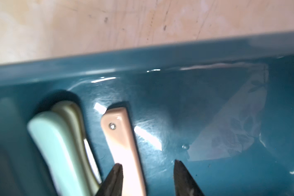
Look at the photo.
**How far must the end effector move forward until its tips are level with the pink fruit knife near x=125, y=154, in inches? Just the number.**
0.6

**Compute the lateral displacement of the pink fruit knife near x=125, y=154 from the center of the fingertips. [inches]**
left 0.8

